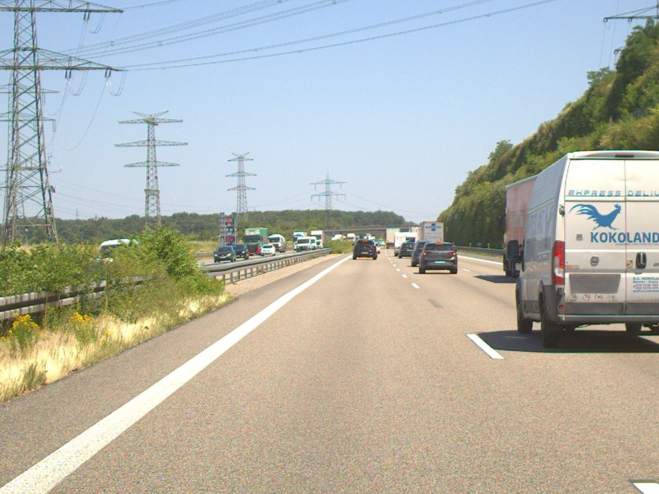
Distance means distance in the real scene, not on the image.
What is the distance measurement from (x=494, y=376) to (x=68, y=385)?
4.69 metres

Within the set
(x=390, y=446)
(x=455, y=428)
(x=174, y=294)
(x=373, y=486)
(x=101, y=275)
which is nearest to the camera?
(x=373, y=486)

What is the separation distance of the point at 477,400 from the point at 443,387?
139cm

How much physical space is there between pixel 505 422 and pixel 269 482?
4.05m

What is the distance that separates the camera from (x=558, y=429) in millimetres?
13971

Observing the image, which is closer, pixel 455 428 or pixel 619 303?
pixel 455 428

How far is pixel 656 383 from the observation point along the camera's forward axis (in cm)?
1838

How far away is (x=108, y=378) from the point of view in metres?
18.6

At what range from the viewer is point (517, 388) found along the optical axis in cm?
1795

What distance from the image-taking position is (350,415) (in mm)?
15059

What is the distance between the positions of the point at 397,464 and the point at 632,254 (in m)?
11.3

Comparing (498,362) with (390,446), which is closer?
(390,446)

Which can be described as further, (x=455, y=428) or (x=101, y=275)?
(x=101, y=275)

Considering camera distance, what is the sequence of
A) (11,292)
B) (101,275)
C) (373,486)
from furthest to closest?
(101,275) → (11,292) → (373,486)

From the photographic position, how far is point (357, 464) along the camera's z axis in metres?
11.7

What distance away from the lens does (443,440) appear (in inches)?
520

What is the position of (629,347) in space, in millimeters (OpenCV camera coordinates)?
(4245, 1412, 24678)

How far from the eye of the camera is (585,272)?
22380 millimetres

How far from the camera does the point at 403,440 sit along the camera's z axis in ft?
42.7

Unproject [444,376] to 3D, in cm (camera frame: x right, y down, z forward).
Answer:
(128, 143, 1935)

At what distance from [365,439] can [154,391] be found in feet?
14.4

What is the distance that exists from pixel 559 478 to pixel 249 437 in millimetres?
3083

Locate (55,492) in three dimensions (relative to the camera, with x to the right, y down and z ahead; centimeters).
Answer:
(-161, 144, 1033)
